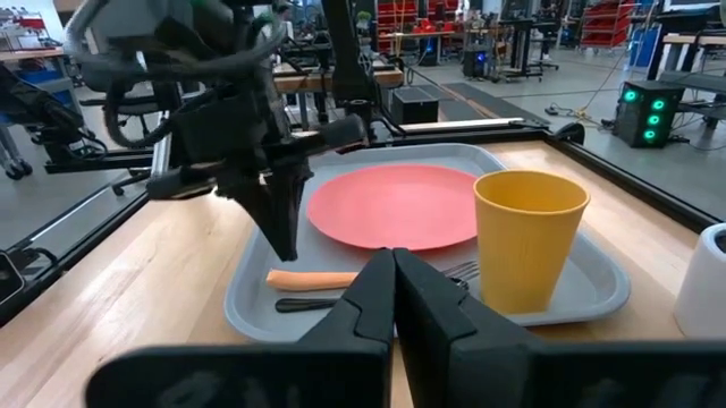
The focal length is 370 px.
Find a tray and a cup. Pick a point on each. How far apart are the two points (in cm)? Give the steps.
Tray: pixel (593, 285), depth ≈ 33.2 cm
Cup: pixel (530, 202), depth ≈ 31.3 cm
Offset across the image ≈ 10.1 cm
Depth offset = 33.2 − 31.3 = 1.9 cm
Total distance = √(offset across the image² + depth offset²) = √(10.1² + 1.9²) = 10.3 cm
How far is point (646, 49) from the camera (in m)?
4.04
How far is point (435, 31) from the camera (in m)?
4.95
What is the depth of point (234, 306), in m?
0.31
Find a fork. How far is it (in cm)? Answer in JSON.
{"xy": [462, 272], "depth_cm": 36.8}
